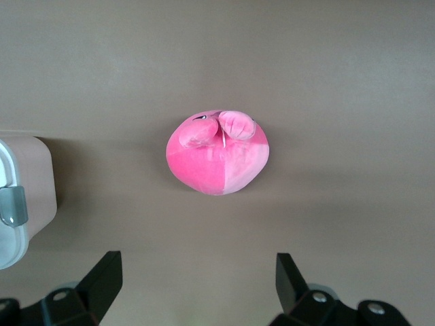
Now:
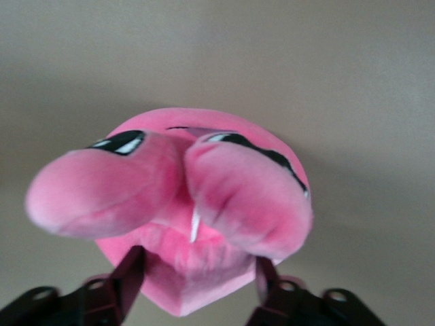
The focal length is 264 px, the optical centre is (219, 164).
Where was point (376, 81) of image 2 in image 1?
[285, 83]
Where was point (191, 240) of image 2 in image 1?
[224, 147]
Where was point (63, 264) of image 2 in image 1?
[149, 218]
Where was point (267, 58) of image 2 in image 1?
[234, 84]
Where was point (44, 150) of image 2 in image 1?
[132, 153]
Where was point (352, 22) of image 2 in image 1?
[267, 60]
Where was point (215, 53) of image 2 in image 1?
[210, 86]
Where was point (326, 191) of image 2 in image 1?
[278, 140]
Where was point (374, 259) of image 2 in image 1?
[312, 170]
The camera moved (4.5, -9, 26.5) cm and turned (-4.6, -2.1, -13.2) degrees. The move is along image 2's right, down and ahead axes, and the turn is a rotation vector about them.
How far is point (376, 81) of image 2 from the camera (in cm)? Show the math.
Same point in image 1: (285, 83)
Lens distortion: small
Without the rotation = (285, 83) rotated by (4.6, 2.1, 13.2) degrees = (317, 78)
Disparity in x = 317 − 376 = -59 px
Pixels from centre = 317 − 219 = 98 px
Depth = (focal length × move right − pixels from centre × move ahead) ÷ disparity = (264 × 4.5 − 98 × 26.5) ÷ (-59) = (1188 − 2597) ÷ (-59) = -1409 ÷ (-59) = 23.9 cm
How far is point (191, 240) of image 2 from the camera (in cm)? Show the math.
Same point in image 1: (224, 147)
Lens distortion: small
Without the rotation = (224, 147) rotated by (4.6, 2.1, 13.2) degrees = (240, 128)
Disparity in y = 128 − 240 = -112 px
Pixels from centre = 128 − 164 = -36 px
Depth = (focal length × move down − pixels from centre × move ahead) ÷ disparity = (264 × (-9) − (-36) × 26.5) ÷ (-112) = (-2376 − (-954)) ÷ (-112) = -1422 ÷ (-112) = 12.7 cm
